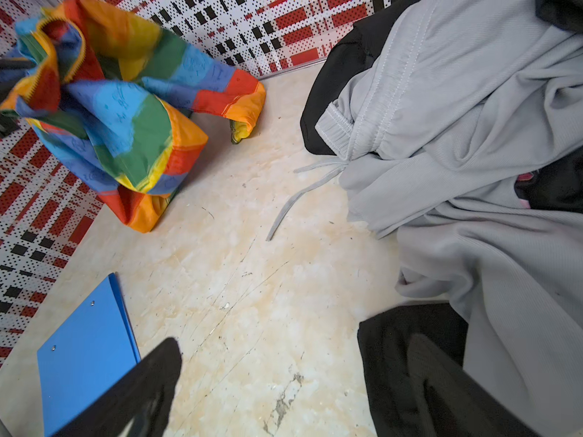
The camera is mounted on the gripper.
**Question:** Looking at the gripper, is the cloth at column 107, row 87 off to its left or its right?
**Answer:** Left

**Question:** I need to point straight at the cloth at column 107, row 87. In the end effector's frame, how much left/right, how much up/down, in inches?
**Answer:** Left: 9.7 in, then up: 3.2 in

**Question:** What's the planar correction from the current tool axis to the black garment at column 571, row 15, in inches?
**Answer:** Right: 6.7 in, then up: 4.8 in

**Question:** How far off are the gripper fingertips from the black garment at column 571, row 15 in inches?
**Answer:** About 9.5 in

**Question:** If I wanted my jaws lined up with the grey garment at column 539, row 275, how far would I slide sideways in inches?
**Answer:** Right: 5.6 in

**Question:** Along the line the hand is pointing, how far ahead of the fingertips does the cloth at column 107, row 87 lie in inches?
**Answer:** About 11.7 in

